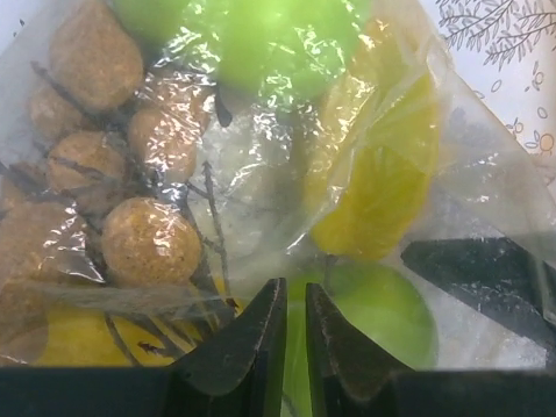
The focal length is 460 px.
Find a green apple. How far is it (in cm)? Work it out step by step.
Position in the image: (270, 22)
Endpoints: (130, 30), (361, 30)
Apparent span = 361 - 130 = 231 px
Real span ~ 8.0 cm
Depth = focal length * real span / apparent span = 460 * 8.0 / 231 = 15.9 cm
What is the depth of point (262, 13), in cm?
15.2
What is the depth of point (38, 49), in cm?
15.4
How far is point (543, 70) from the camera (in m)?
0.25
